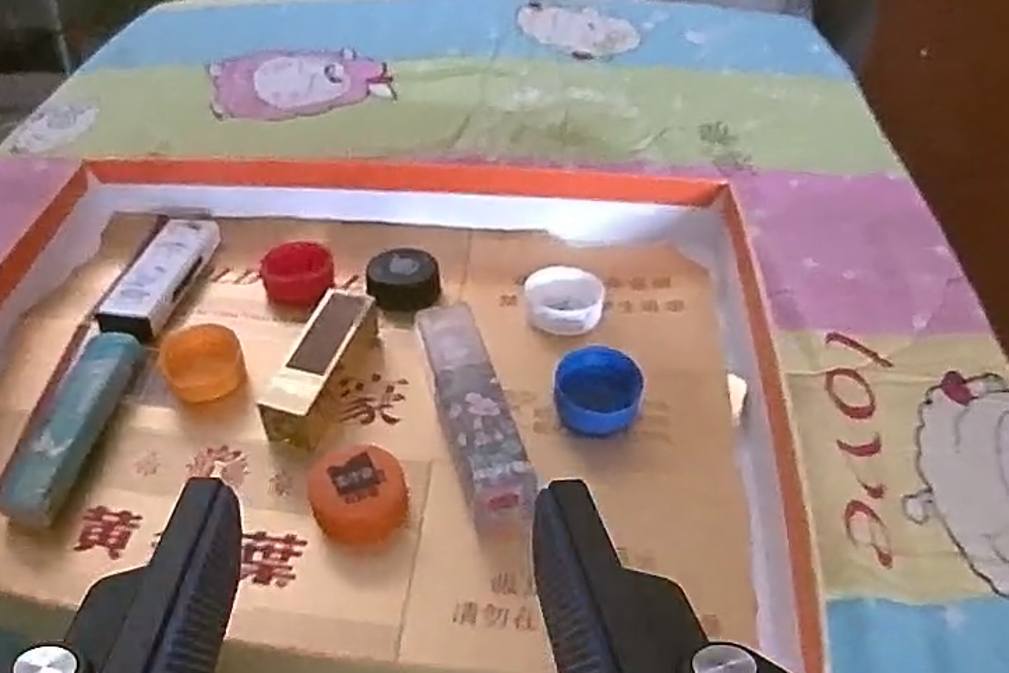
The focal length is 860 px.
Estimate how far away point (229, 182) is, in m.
0.391
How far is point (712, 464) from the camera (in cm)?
26.7
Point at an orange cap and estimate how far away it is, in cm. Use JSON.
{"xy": [357, 490], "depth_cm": 25.5}
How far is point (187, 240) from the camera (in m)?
0.369
